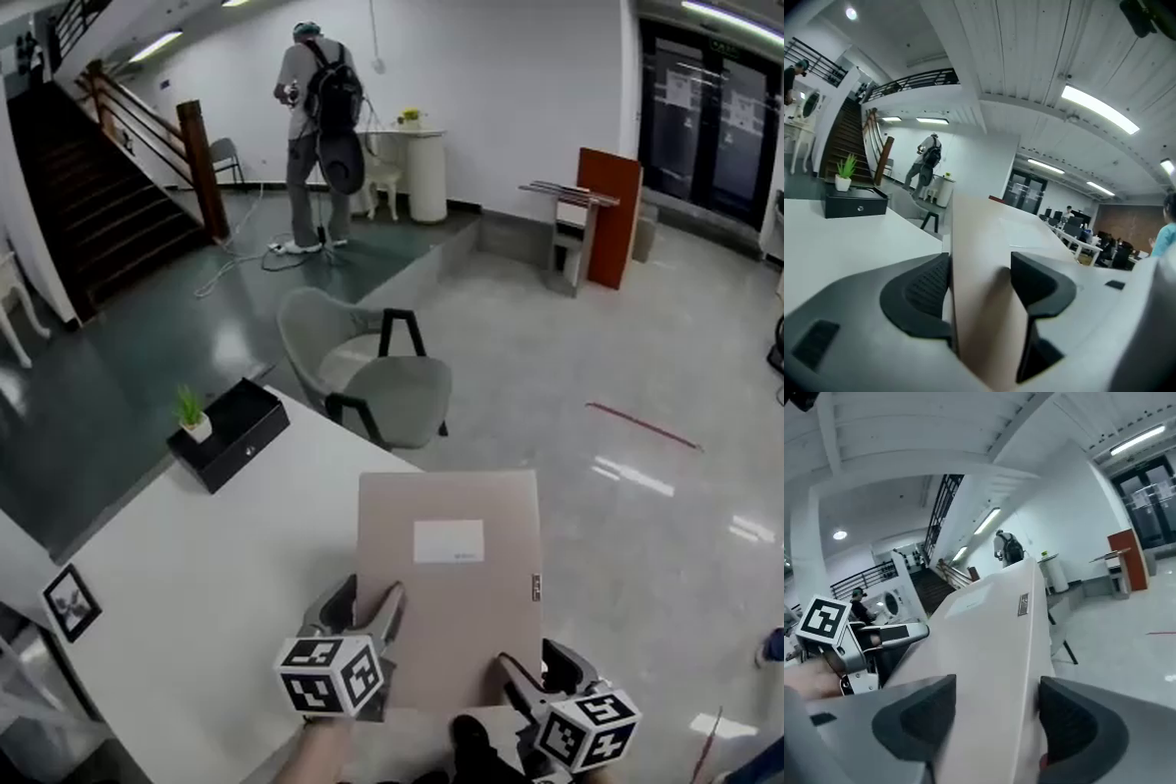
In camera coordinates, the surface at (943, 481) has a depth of 3.80m.
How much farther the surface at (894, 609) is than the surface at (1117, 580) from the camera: 1.66m.
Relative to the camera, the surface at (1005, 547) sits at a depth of 2.74m.
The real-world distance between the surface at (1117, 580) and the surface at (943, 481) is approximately 4.78m.
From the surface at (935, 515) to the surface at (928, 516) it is 2.77m.
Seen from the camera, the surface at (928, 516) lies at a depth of 7.48m.
